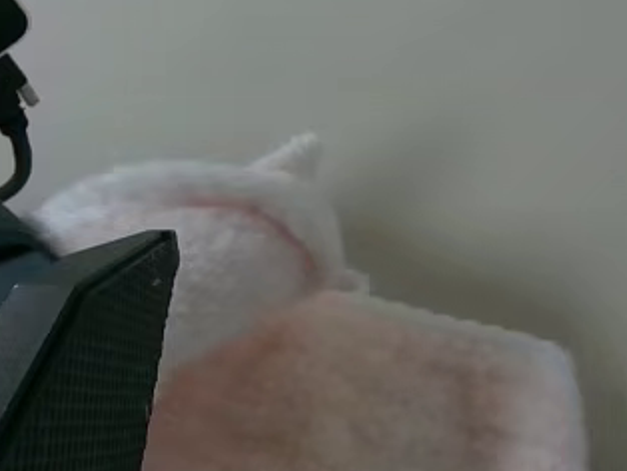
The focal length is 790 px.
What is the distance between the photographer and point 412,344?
21.4 cm

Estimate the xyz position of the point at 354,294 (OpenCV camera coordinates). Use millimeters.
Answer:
(12, 17, 232)

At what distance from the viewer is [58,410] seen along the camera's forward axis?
0.227ft

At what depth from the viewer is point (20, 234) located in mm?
147

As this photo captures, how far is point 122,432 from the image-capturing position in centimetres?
8.5

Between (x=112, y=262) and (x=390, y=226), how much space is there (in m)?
0.179

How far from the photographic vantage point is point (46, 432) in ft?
0.220

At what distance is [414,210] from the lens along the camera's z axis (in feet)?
0.870

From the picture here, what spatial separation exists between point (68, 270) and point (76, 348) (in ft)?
0.048

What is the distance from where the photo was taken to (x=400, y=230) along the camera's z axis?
0.259 metres

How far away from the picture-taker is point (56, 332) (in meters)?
0.072

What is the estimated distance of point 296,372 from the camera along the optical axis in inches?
8.49

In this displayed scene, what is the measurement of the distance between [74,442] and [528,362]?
0.488 feet

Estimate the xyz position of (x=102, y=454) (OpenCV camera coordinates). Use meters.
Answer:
(-0.020, 0.021, 0.079)

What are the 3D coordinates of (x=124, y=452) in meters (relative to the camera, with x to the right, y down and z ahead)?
(-0.020, 0.023, 0.086)
